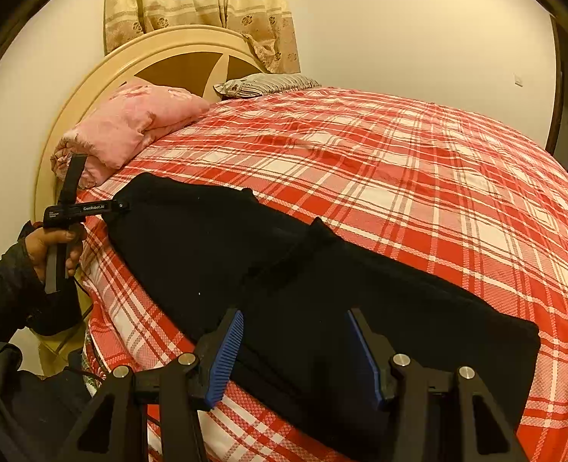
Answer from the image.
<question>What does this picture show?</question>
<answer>A black garment, apparently a pair of pants, lies spread across a red plaid bed, with a hand-held gripper at the left grasping one end and another gripper's fingers at the bottom.</answer>
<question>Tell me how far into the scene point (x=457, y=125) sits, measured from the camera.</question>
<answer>About 628 millimeters.</answer>
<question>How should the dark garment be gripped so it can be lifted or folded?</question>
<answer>Pinch the fabric at an edge</answer>
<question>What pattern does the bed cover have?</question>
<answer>Red and white plaid</answer>
